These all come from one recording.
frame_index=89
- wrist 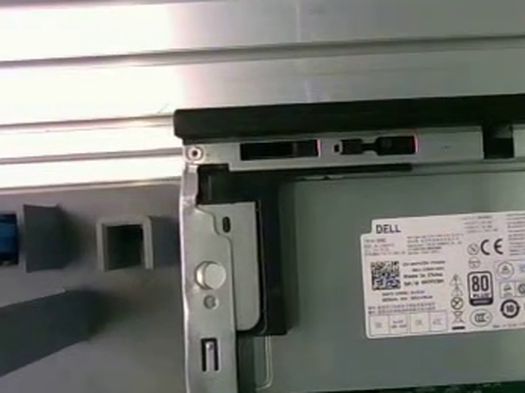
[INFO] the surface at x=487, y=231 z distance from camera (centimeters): 20.7
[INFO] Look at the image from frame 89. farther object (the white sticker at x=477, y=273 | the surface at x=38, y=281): surface at x=38, y=281
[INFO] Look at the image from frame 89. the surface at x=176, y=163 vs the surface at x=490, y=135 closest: surface at x=490, y=135
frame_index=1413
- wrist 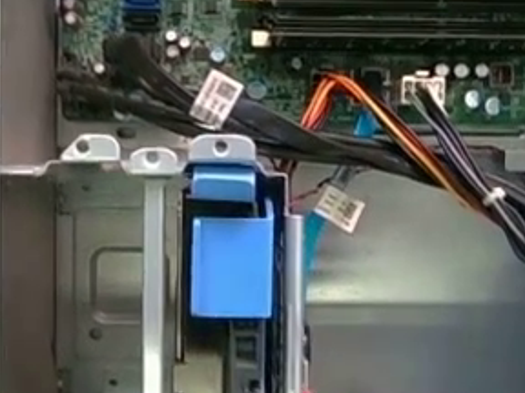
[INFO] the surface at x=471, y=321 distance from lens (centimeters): 35.3
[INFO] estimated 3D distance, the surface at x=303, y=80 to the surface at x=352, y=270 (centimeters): 9.4
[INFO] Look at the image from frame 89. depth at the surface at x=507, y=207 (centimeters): 20.6
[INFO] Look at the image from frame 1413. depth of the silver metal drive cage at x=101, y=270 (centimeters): 34.3
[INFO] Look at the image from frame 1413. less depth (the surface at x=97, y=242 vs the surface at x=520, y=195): surface at x=520, y=195
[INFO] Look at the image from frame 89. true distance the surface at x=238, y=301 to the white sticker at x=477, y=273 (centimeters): 8.5
